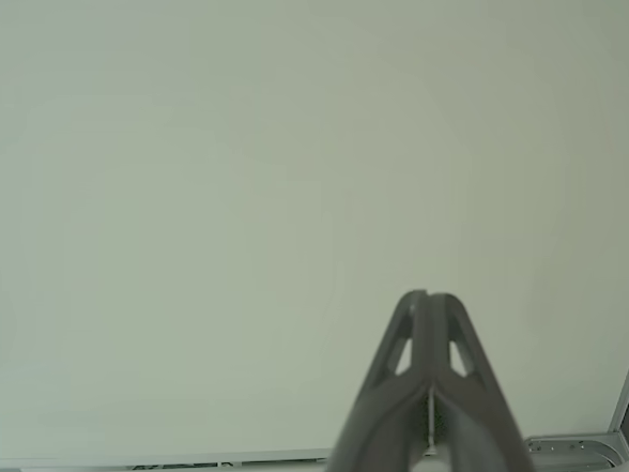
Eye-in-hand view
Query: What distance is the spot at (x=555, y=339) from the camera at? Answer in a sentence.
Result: I'd say 74.2 centimetres.
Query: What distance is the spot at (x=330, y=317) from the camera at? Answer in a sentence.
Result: I'd say 75.3 centimetres.
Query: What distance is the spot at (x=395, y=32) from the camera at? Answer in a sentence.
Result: I'd say 56.4 centimetres.
